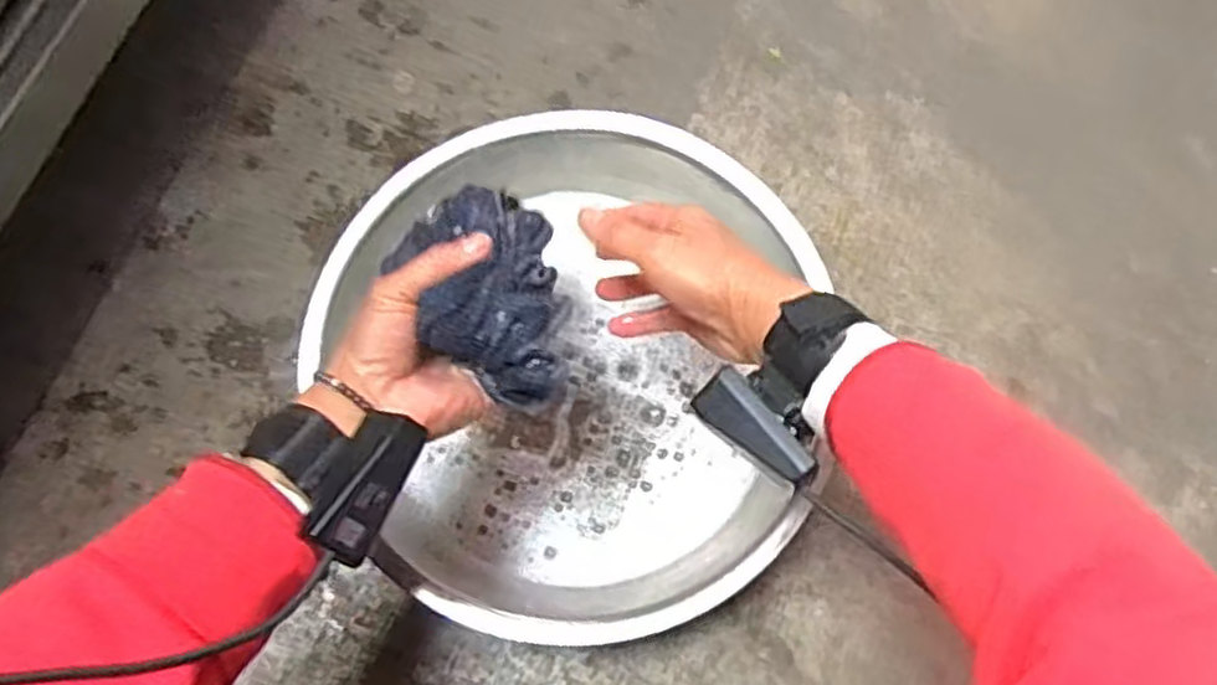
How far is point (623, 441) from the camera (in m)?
0.609
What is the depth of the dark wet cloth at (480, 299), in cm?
51.5
